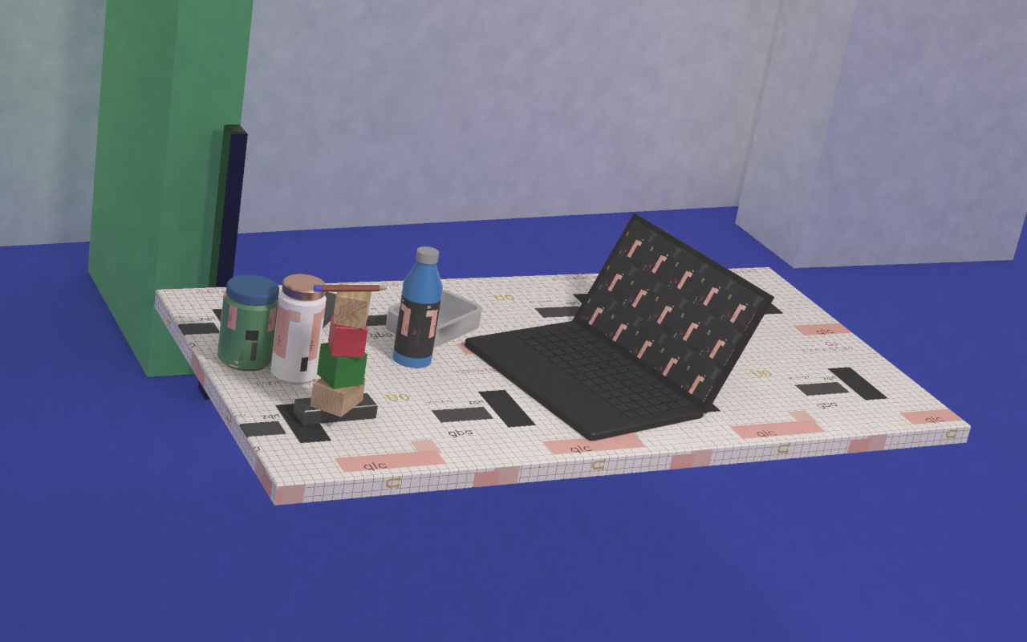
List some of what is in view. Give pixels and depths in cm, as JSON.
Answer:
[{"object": "laptop", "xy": [635, 339], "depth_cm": 268.0}, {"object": "bottle", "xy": [419, 311], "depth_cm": 253.5}]

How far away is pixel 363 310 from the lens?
7.620 feet

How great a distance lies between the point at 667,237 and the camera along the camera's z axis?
2697 mm

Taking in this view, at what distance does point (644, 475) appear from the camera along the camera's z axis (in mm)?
4237

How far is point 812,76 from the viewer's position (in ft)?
17.810

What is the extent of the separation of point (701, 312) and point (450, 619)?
1197 millimetres

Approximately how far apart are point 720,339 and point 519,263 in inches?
106.43

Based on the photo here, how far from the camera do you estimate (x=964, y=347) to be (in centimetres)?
521.9

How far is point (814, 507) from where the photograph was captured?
13.863 feet

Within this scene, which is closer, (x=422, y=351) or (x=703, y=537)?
(x=422, y=351)

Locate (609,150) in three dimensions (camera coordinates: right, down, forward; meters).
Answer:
(0.290, -0.515, 5.640)

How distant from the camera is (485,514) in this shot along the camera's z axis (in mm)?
3965

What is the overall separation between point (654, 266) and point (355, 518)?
1375 millimetres

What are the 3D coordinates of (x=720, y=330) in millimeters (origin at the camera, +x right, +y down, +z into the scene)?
(286, 13, 2584)

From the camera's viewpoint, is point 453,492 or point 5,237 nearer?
point 453,492

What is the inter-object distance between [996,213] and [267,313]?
3.831 m

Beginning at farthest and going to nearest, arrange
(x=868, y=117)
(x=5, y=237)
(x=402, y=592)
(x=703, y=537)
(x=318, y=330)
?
(x=868, y=117), (x=5, y=237), (x=703, y=537), (x=402, y=592), (x=318, y=330)

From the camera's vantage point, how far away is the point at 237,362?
2.471m
